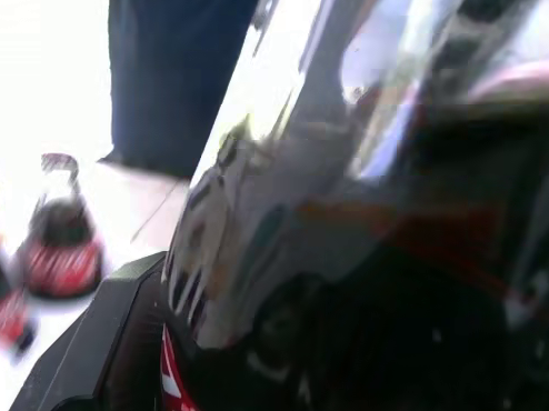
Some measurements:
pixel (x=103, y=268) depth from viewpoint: 36.6 cm.
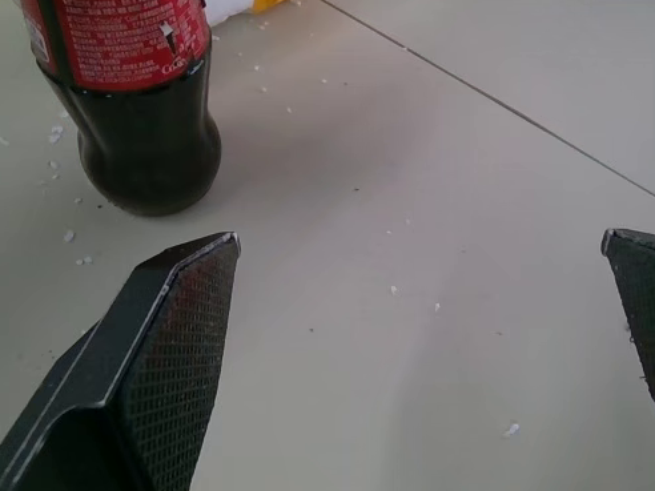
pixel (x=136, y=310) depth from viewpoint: 6.9 cm.
